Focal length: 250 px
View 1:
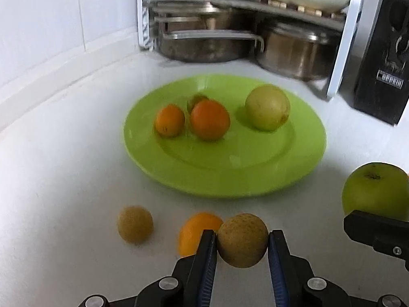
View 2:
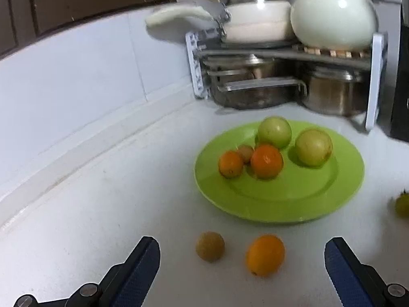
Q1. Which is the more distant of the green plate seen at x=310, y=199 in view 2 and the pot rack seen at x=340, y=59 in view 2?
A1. The pot rack, by depth.

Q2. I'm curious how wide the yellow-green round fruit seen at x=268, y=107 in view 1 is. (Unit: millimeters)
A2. Close to 51 millimetres.

